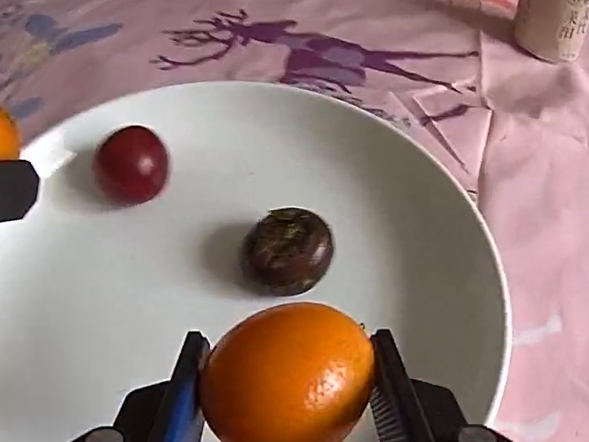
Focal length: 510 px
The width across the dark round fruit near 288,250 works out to 4 cm.
